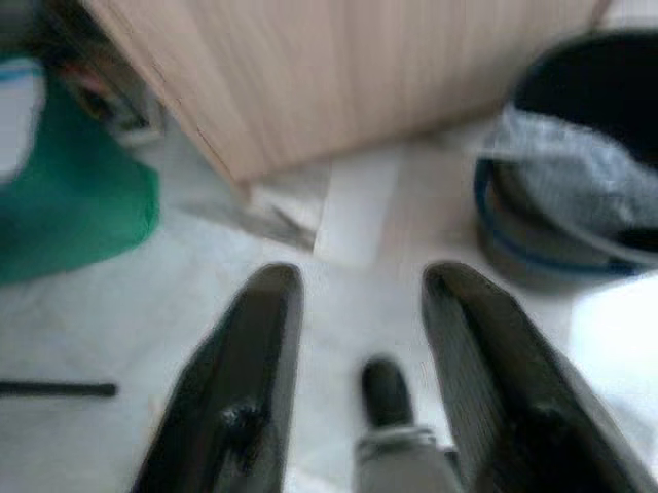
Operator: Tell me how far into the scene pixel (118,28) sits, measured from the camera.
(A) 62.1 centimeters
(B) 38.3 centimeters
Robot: (B)
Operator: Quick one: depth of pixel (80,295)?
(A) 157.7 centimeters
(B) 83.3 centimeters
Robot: (B)
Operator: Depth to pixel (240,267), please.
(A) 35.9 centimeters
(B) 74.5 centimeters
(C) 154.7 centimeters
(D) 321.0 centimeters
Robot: (B)
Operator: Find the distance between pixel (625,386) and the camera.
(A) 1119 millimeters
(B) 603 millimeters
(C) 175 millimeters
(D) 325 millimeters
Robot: (B)
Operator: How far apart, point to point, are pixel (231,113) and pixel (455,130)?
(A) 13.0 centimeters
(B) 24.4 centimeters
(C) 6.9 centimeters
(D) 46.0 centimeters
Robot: (D)
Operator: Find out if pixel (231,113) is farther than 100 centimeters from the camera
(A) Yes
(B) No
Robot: (B)
